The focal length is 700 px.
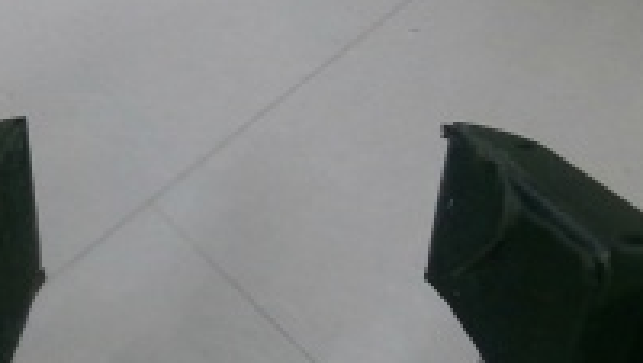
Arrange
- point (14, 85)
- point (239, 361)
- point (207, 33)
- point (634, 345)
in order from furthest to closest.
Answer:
1. point (207, 33)
2. point (14, 85)
3. point (239, 361)
4. point (634, 345)

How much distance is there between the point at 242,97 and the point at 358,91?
0.031m

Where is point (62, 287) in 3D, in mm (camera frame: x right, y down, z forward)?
(-58, 24, 148)

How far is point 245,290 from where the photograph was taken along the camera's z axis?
0.158 metres

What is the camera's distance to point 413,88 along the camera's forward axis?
0.199 m

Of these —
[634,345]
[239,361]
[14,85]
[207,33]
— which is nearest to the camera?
[634,345]

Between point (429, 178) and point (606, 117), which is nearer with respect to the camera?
point (429, 178)

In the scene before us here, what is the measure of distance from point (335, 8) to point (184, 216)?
0.081 meters

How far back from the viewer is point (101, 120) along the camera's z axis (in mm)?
174

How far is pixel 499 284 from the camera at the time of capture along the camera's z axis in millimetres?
101

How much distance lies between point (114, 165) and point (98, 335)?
44 millimetres

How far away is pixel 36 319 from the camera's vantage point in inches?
5.64

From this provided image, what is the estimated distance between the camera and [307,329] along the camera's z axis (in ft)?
0.514

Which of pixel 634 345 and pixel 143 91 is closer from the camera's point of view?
pixel 634 345

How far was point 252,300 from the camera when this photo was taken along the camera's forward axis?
0.516 ft

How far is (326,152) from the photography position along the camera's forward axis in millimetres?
183

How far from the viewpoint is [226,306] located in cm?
15.5

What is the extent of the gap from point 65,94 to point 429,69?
99 mm

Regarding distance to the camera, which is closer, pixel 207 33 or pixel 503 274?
pixel 503 274

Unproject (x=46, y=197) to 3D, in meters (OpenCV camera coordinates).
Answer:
(-0.066, 0.004, 0.159)

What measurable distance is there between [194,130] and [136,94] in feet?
0.061

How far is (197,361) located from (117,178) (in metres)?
0.050

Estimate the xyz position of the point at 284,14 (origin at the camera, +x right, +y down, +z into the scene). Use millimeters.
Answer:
(-11, -47, 204)
